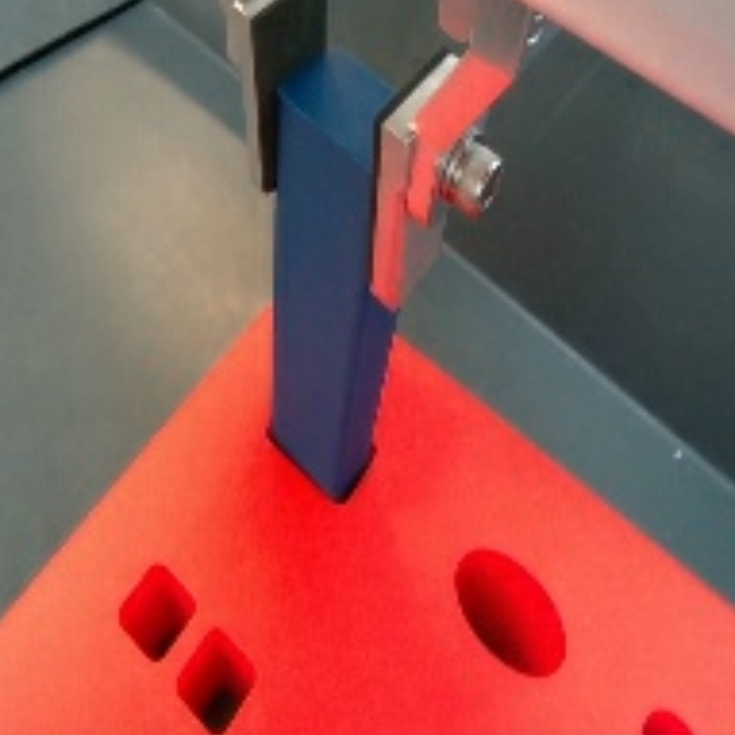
- Find the depth of the spot at 471,194.
A: 933 millimeters
B: 116 millimeters
C: 232 millimeters
D: 465 millimeters
- B
- Checking: how far is the spot at 552,425 from my camera right now?
A: 186 millimeters
B: 116 millimeters
C: 474 millimeters
D: 297 millimeters
- D
- Checking: how far is the spot at 506,182 from my camera right now?
A: 155 millimeters
B: 312 millimeters
- B
- So how far is the spot at 490,371 from the spot at 175,506?
A: 100 millimeters
B: 279 millimeters
C: 167 millimeters
D: 467 millimeters
- C
- Is the spot at 175,506 farther from the camera than the spot at 490,371, or is it the other way around?
A: the spot at 490,371
B: the spot at 175,506
- A
- I'd like the distance from the camera to the spot at 602,32.
A: 127 millimeters
B: 71 millimeters
- B
- Compute the depth of the spot at 529,540 in camera coordinates.
A: 314 millimeters
B: 218 millimeters
- B
